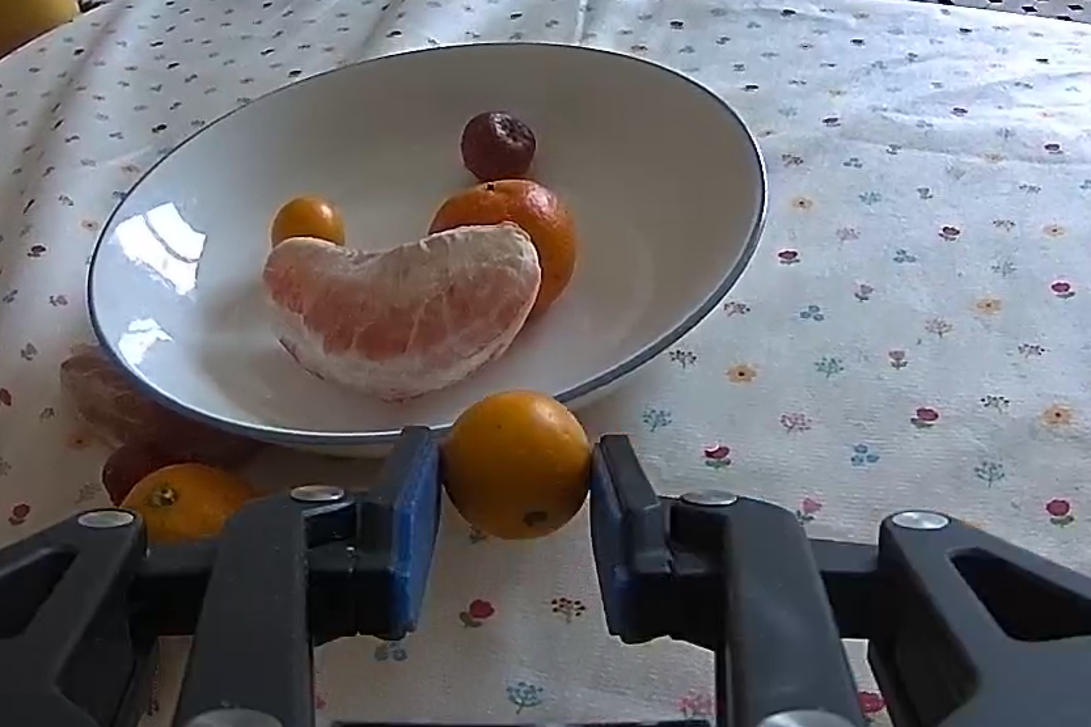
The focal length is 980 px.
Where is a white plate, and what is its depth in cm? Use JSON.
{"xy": [181, 193], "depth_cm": 32.4}
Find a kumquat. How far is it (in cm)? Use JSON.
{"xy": [308, 222], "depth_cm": 30.8}
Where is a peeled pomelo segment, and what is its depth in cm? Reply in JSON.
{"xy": [404, 317], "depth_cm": 24.6}
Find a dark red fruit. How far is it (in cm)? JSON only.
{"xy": [498, 143], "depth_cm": 33.6}
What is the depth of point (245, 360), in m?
0.280
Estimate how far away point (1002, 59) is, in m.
0.397
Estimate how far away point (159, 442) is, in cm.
24.1
